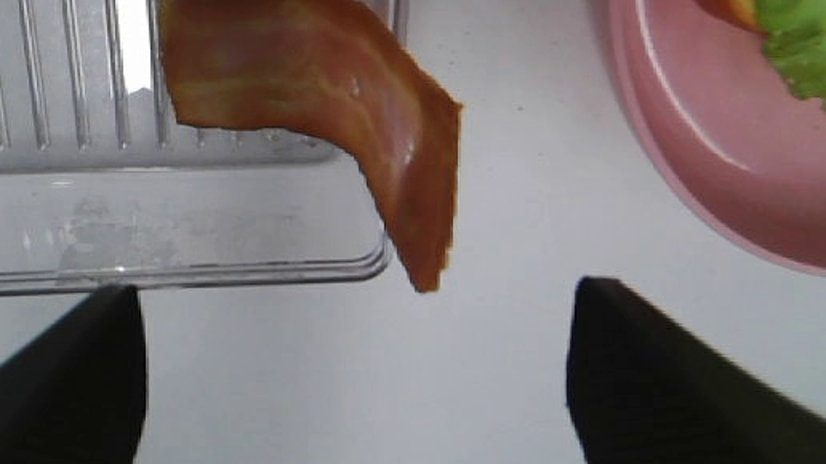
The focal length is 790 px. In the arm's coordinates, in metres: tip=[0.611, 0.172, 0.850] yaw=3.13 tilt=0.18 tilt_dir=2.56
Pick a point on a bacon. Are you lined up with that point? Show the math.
Bacon: at (260, 53)
Going straight down, the gripper lands at: (288, 62)
Error right in the image ~ -0.008 m
Error up in the image ~ 0.003 m
Image right, in the arm's axes = (cos(yaw), sin(yaw)) = (cos(3.13), sin(3.13)) = (-1.000, 0.012)
Image up, in the arm's axes = (-sin(yaw), cos(yaw)) = (-0.012, -1.000)
Move = error right * image right + error up * image up = -0.008 * (-1.000, 0.012) + 0.003 * (-0.012, -1.000) = (0.008, -0.003) m
New position = tip + move = (0.611, 0.172) + (0.008, -0.003) = (0.619, 0.169) m
Distance to move = sqrt(0.008**2 + (-0.003)**2) = 0.009 m
Lined up (within 0.02 m)? 0.009 < 0.02, so yes
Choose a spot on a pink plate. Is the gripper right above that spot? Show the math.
Pink plate: at (772, 172)
Going straight down, the gripper lands at: (288, 62)
Error right in the image ~ 0.152 m
Error up in the image ~ -0.039 m
Image right, in the arm's axes = (cos(yaw), sin(yaw)) = (cos(3.13), sin(3.13)) = (-1.000, 0.012)
Image up, in the arm's axes = (-sin(yaw), cos(yaw)) = (-0.012, -1.000)
Move = error right * image right + error up * image up = 0.152 * (-1.000, 0.012) + (-0.039) * (-0.012, -1.000) = (-0.152, 0.041) m
New position = tip + move = (0.611, 0.172) + (-0.152, 0.041) = (0.459, 0.213) m
Distance to move = sqrt((-0.152)**2 + 0.041**2) = 0.157 m
Lined up (within 0.02 m)? 0.157 >= 0.02, so no
